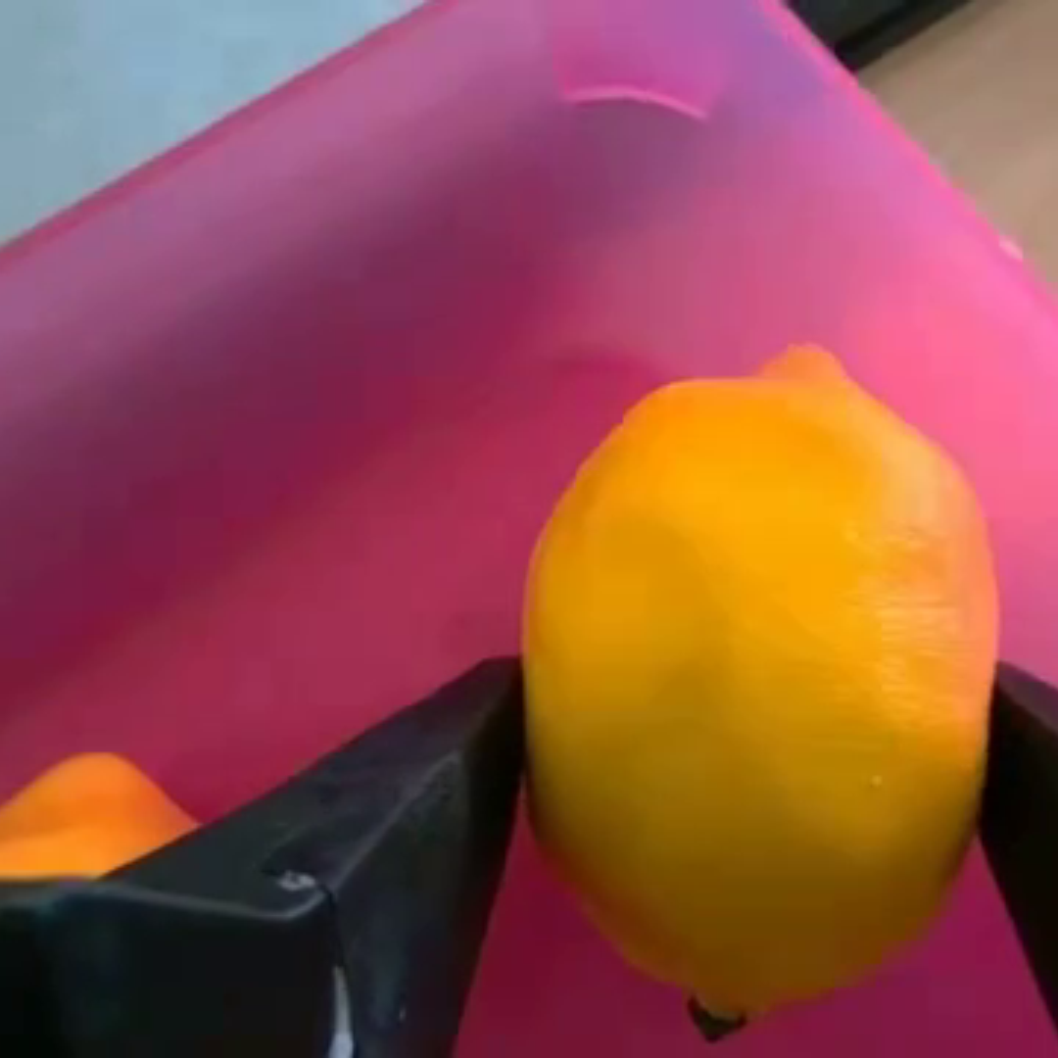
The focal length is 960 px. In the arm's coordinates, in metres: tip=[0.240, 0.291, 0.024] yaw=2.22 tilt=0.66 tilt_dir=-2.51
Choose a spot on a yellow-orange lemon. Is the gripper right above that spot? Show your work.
Yellow-orange lemon: pixel (756, 677)
Going straight down, the gripper lands at: (743, 704)
Offset right in the picture ≈ -0.001 m
Offset up in the picture ≈ -0.002 m
Picture right, in the arm's axes = (cos(yaw), sin(yaw)) = (cos(2.22), sin(2.22)) = (-0.605, 0.797)
Picture up, in the arm's axes = (-sin(yaw), cos(yaw)) = (-0.797, -0.605)
Move = offset right * picture right + offset up * picture up = -0.001 * (-0.605, 0.797) + (-0.002) * (-0.797, -0.605) = (0.002, 0.000) m
Target = tip + move = (0.240, 0.291) + (0.002, 0.000) = (0.242, 0.291) m
Length of the move = sqrt(0.002^2 + 0.000^2) = 0.002 m
Lined up (within 0.02 m)? 0.002 < 0.02, so yes
